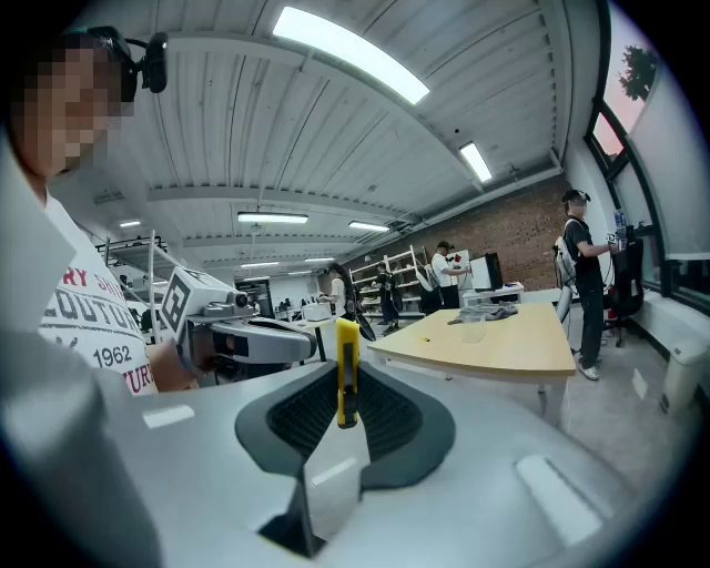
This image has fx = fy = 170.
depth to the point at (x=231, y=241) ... 3656 mm.
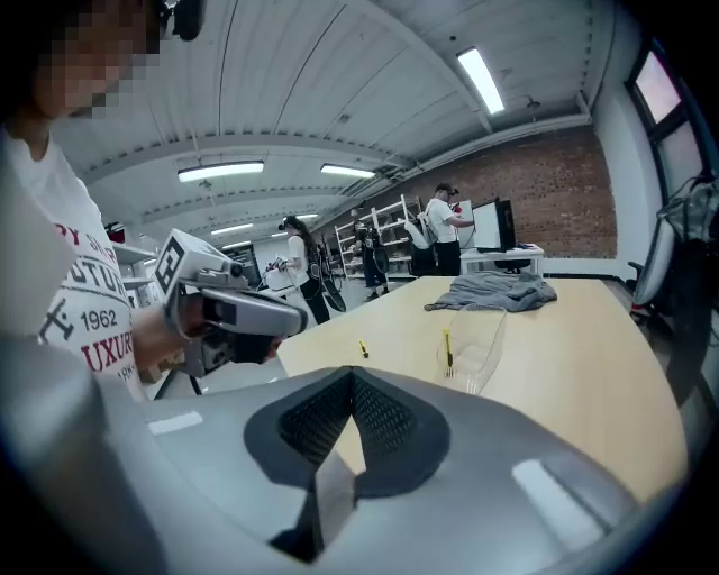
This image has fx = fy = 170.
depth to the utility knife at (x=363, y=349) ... 459 mm.
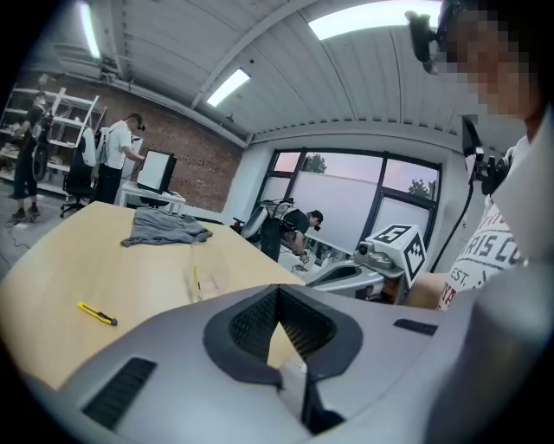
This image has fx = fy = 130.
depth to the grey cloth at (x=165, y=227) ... 539 mm.
